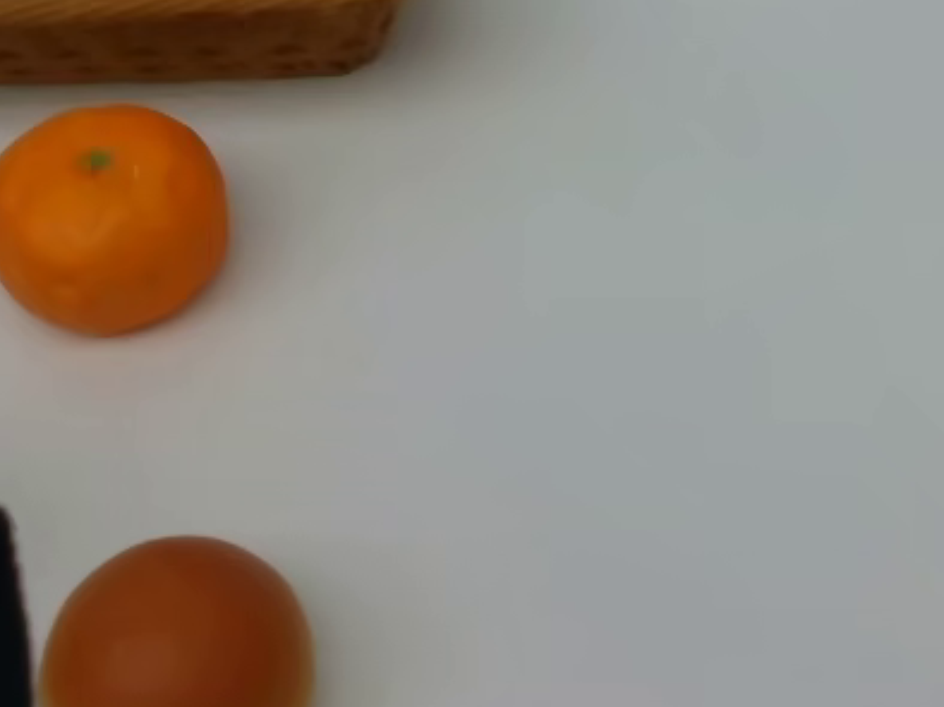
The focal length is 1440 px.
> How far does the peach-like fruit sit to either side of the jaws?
Should be 88 millimetres to the left.
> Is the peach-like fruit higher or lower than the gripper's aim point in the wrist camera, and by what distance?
I'd say 146 millimetres down.
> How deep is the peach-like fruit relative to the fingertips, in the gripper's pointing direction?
165 millimetres forward.
